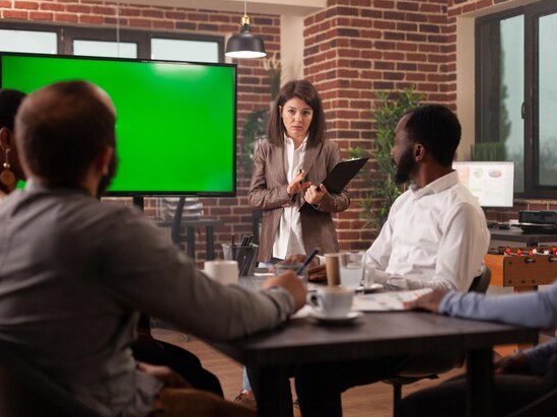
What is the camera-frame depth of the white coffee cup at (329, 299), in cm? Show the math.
Edge pixels: (309, 300), (353, 300)
Real size parallel to the image plane ≈ 9.4 cm
Size in pixels = 353 - 309 = 44 px
Focal length ≈ 870 px
Depth = focal length · real size / size in pixels = 870 · 9.4 / 44 = 185.9 cm
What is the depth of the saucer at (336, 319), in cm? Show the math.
Edge pixels: (310, 317), (361, 317)
Real size parallel to the image plane ≈ 10.8 cm
Size in pixels = 361 - 310 = 51 px
Depth = focal length · real size / size in pixels = 870 · 10.8 / 51 = 184.2 cm
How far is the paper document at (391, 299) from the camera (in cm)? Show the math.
Edge pixels: (353, 297), (430, 291)
Real size parallel to the image plane ≈ 19.0 cm
Size in pixels = √((430 - 353)² + (297 - 291)²) = 77 px
Depth = focal length · real size / size in pixels = 870 · 19.0 / 77 = 214.7 cm
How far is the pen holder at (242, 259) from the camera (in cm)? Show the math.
Edge pixels: (221, 247), (258, 247)
Real size parallel to the image plane ≈ 11.7 cm
Size in pixels = 258 - 221 = 37 px
Depth = focal length · real size / size in pixels = 870 · 11.7 / 37 = 275.1 cm
